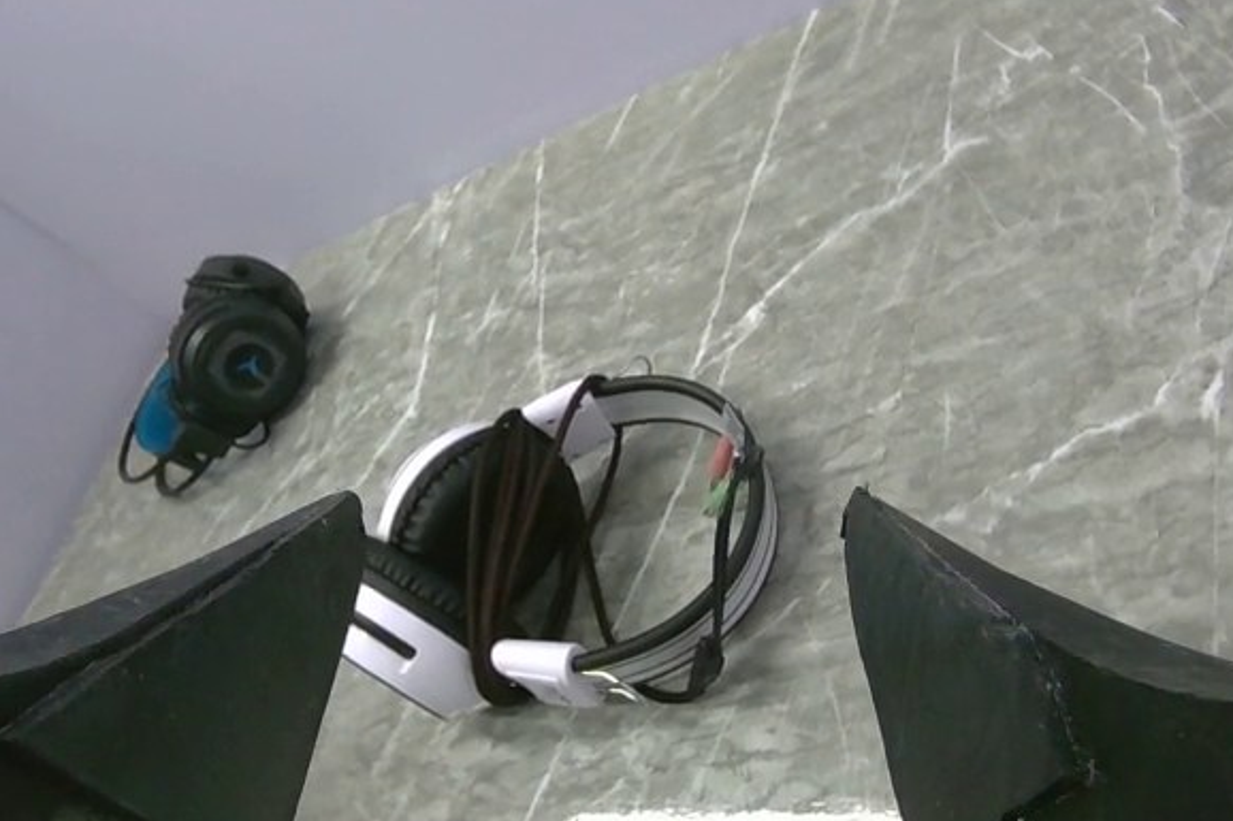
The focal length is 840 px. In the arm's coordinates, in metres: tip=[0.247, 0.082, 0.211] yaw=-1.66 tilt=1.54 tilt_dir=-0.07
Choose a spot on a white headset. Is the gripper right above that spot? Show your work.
White headset: at (406, 640)
Where the gripper would land: (948, 781)
Offset right in the image ≈ -0.186 m
Offset up in the image ≈ 0.062 m
Image right, in the arm's axes = (cos(yaw), sin(yaw)) = (cos(-1.66), sin(-1.66)) = (-0.089, -0.996)
Image up, in the arm's axes = (-sin(yaw), cos(yaw)) = (0.996, -0.089)
Move = offset right · image right + offset up · image up = -0.186 · (-0.089, -0.996) + 0.062 · (0.996, -0.089) = (0.078, 0.180) m
New position = tip + move = (0.247, 0.082) + (0.078, 0.180) = (0.325, 0.262) m
Distance to move = √(0.078² + 0.180²) = 0.196 m
Lined up (within 0.02 m)? 0.196 ≥ 0.02, so no
